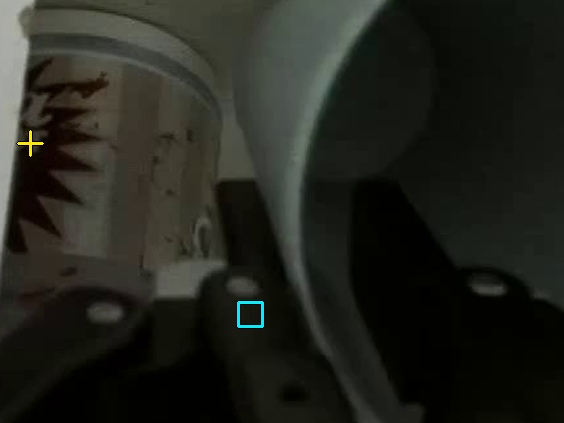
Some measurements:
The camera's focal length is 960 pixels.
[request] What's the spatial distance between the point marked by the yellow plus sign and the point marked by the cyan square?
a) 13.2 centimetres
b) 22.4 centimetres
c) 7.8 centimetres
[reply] a
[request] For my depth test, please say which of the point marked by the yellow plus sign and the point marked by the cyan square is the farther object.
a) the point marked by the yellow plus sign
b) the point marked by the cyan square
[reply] a
